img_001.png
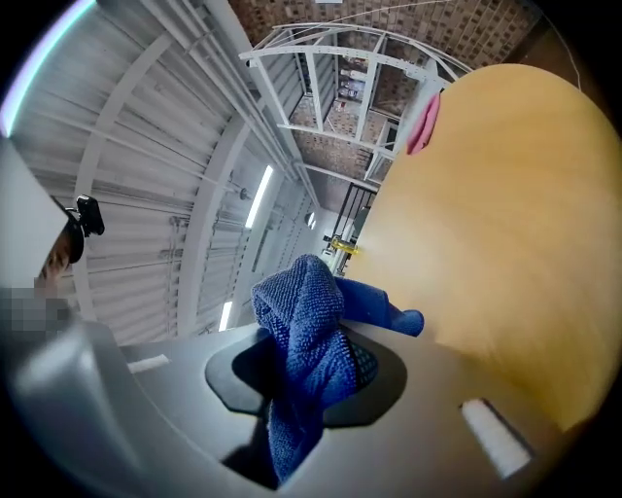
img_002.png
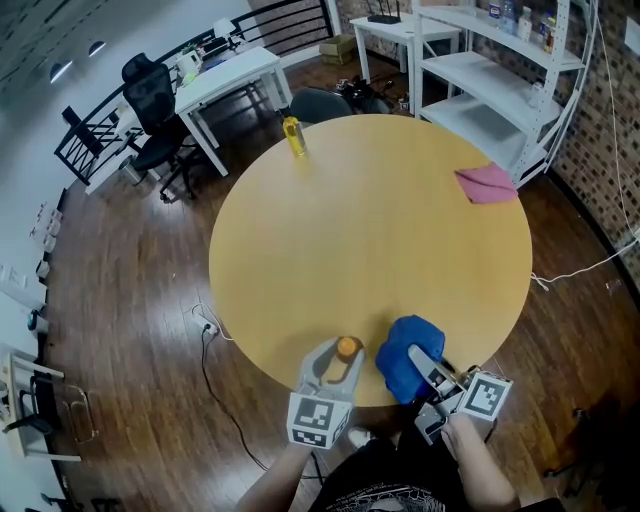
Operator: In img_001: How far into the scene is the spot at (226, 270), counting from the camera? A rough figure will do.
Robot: 3.3m.
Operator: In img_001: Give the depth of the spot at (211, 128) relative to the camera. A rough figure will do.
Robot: 1.6m.
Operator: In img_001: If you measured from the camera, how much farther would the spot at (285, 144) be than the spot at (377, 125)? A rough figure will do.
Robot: 1.4m.
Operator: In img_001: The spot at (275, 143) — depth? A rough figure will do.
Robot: 2.5m.
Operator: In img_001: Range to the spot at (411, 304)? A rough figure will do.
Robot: 0.2m.
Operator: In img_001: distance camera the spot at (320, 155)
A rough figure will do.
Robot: 3.0m.
